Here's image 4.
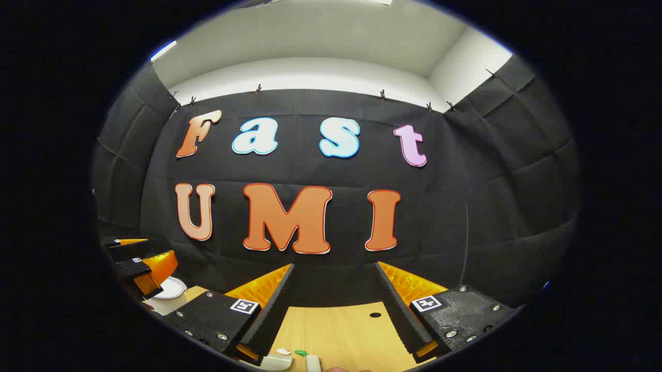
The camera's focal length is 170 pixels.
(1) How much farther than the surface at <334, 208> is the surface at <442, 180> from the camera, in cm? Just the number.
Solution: 9.5
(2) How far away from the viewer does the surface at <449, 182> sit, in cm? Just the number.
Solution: 71.3
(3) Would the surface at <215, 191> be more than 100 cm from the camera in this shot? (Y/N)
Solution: N.
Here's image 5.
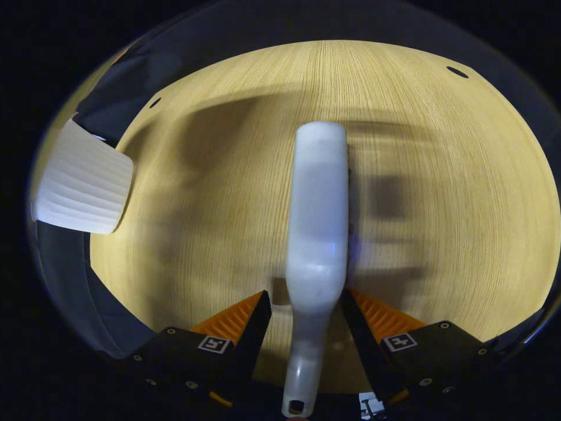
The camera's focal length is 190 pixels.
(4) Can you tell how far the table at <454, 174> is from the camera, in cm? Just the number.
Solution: 11.8
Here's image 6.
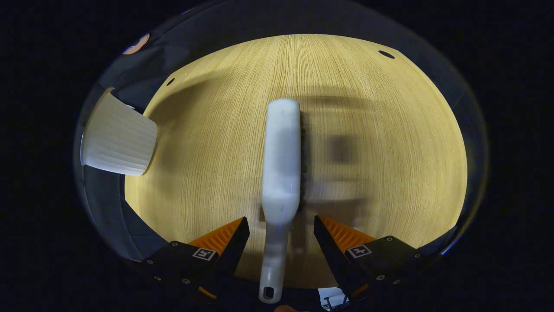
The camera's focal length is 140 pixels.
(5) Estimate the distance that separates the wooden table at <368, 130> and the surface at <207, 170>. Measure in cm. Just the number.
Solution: 22.4
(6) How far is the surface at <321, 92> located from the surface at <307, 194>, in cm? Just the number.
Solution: 16.0
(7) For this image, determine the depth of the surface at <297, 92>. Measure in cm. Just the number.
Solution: 17.9
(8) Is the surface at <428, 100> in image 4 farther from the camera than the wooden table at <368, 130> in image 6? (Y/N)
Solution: Y.
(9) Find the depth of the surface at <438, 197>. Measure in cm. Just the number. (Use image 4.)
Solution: 69.3
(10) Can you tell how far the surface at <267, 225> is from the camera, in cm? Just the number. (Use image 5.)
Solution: 15.7
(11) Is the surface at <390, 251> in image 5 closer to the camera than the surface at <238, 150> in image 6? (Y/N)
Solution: Y.
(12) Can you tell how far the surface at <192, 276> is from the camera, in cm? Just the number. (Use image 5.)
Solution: 16.7
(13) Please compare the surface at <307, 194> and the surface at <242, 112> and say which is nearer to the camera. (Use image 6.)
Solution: surface at <307, 194>
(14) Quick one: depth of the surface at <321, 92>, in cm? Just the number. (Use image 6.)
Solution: 17.0
